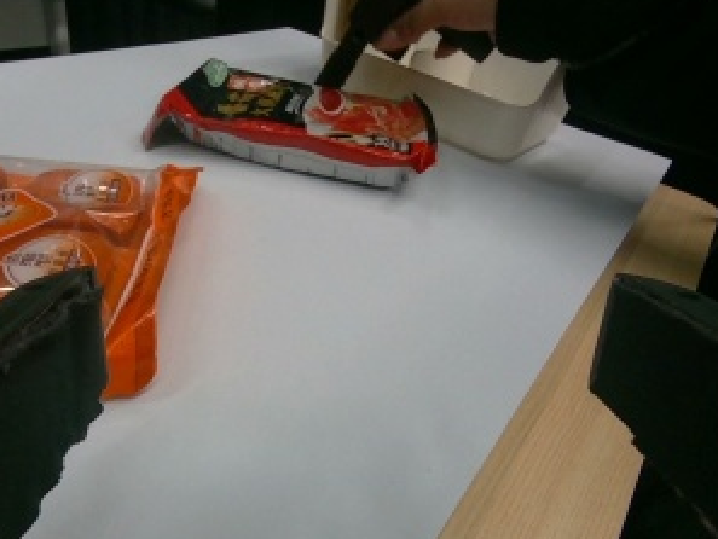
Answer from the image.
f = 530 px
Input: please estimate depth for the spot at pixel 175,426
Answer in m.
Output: 0.187 m.
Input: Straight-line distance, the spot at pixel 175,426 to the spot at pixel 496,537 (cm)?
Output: 12.4 cm.
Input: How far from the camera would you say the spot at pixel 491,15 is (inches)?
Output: 15.5 in.
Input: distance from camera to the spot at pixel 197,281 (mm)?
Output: 255 mm.
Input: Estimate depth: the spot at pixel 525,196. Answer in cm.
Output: 41.9 cm.
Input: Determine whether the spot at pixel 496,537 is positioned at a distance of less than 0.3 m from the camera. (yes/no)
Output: Yes.
